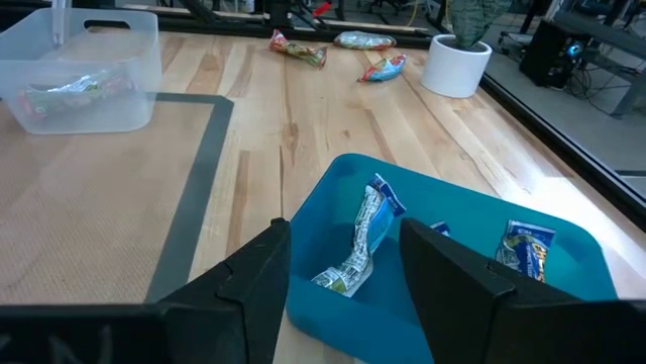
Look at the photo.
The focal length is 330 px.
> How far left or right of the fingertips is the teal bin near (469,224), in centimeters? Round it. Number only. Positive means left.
-10
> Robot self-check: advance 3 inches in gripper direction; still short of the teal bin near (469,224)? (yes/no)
Yes
